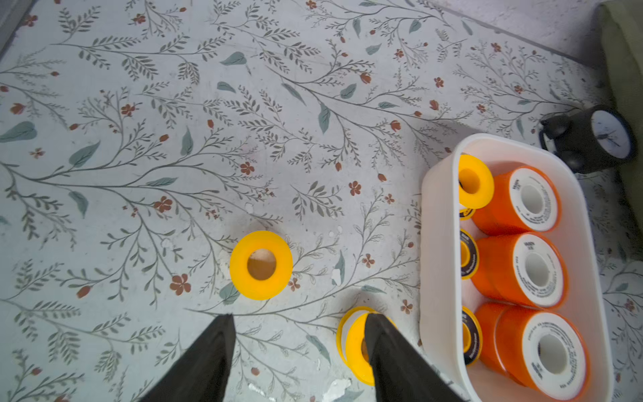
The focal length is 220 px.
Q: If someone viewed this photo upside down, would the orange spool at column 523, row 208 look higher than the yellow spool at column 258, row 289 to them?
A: no
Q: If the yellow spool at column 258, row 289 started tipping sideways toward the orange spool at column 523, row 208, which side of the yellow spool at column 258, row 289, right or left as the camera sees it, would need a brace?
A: right
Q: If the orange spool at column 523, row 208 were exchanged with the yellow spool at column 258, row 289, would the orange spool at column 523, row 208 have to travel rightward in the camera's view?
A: no
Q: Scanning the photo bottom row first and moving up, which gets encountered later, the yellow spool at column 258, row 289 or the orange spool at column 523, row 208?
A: the orange spool
